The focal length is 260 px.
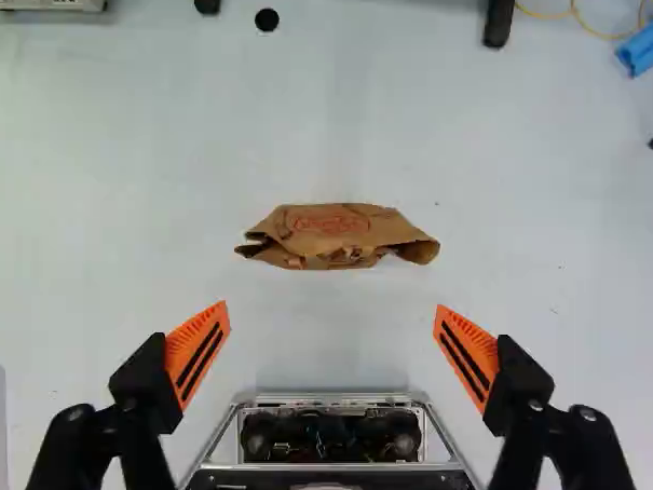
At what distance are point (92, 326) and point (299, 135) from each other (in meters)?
0.85

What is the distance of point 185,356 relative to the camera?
12.6cm

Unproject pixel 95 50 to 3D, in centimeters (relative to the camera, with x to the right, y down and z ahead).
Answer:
(-70.6, -59.5, 79.6)

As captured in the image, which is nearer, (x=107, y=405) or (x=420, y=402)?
(x=420, y=402)

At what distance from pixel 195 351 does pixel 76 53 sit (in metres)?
1.16

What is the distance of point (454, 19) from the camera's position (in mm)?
788

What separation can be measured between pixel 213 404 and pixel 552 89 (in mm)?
1441

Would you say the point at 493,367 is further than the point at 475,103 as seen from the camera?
No

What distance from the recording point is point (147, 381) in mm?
104

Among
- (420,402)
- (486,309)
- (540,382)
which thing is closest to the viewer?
(540,382)

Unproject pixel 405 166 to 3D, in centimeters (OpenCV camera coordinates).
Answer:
(23.9, -23.6, 78.2)

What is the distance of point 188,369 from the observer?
128mm

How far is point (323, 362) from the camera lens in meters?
0.78

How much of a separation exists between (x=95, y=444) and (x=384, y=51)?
995 millimetres

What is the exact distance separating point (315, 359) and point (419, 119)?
80.0 centimetres

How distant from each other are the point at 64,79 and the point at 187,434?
1.16m

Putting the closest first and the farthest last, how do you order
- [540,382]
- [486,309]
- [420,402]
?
[540,382]
[420,402]
[486,309]

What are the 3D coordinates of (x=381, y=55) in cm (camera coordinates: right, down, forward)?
(16.7, -57.3, 78.8)

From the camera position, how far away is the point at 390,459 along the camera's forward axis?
2.053 feet

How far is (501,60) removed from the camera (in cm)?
78.4

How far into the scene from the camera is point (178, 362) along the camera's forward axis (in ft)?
0.40

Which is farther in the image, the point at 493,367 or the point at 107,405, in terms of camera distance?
the point at 107,405

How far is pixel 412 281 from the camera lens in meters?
0.78
